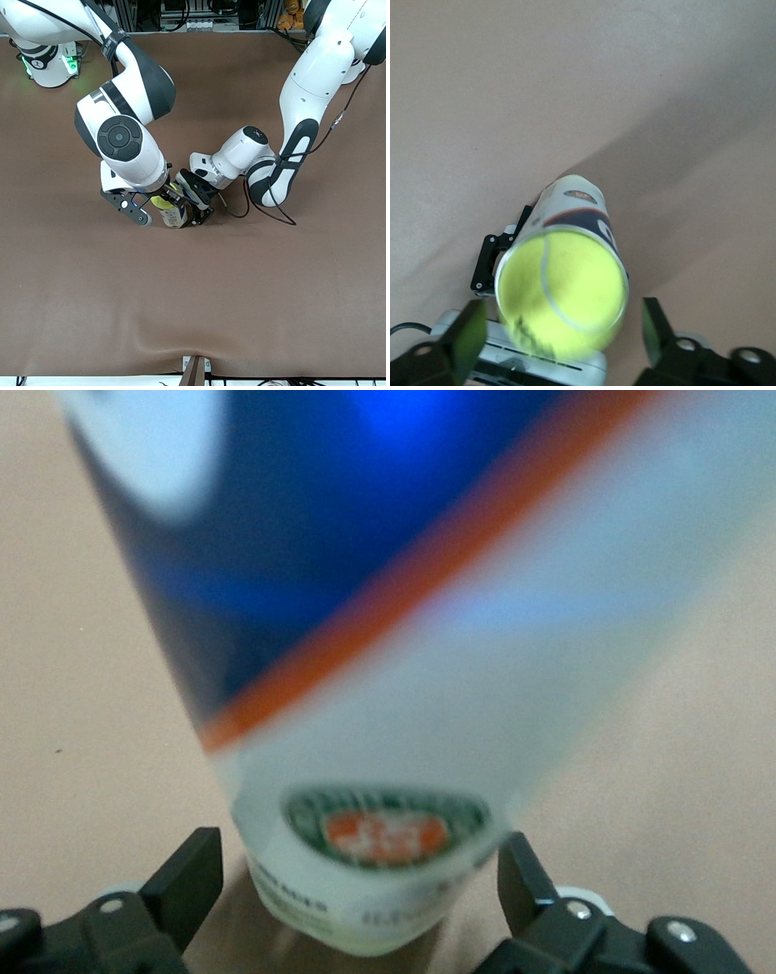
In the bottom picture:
Is the surface at (684, 741) or the can at pixel (400, 633) the nearer one?
I'd say the can at pixel (400, 633).
Is the surface at (398, 456) or the surface at (593, 541) the nearer one?
I'd say the surface at (398, 456).
Is the surface at (270, 861) or the surface at (744, 866) the nearer one?
I'd say the surface at (270, 861).
Is the surface at (266, 709) or the surface at (516, 865) the nearer one?
I'd say the surface at (266, 709).
Estimate how far the surface at (266, 709) lies from the can at pixel (400, 633) in the physical scene. I need it in cm. A rough figure will do.
Around 3 cm.
